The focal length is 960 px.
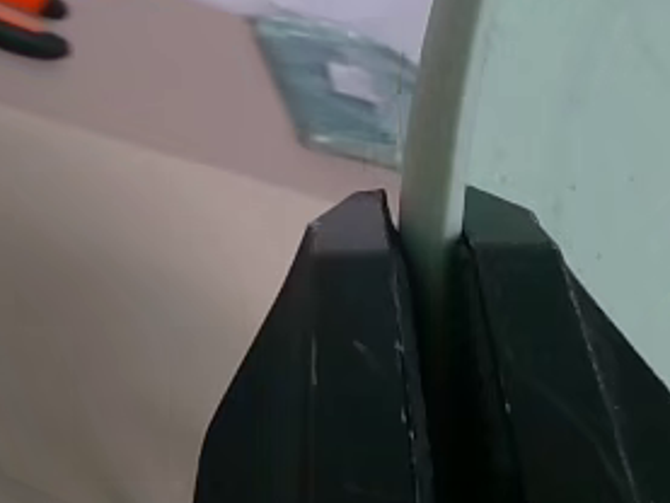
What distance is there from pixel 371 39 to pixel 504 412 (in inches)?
27.39

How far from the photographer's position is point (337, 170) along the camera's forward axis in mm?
597

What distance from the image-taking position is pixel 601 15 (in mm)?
125

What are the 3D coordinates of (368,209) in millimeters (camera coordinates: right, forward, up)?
(3, 85, 4)

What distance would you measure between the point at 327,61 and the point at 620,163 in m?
0.563

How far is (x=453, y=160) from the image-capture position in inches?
3.22

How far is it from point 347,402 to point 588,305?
0.021 meters

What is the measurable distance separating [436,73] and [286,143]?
50.6 centimetres

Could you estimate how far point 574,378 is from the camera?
0.069m

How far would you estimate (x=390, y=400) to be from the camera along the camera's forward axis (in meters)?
0.067

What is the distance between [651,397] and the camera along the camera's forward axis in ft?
0.228

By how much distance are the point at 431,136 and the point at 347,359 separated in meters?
0.024

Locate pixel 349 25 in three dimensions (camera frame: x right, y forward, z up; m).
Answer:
(0.011, 0.726, 0.174)

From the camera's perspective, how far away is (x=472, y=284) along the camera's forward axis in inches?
2.99

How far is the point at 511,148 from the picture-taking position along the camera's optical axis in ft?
0.377

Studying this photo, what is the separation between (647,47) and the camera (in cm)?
13.0

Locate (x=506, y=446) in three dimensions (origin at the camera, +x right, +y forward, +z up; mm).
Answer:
(11, 66, -13)
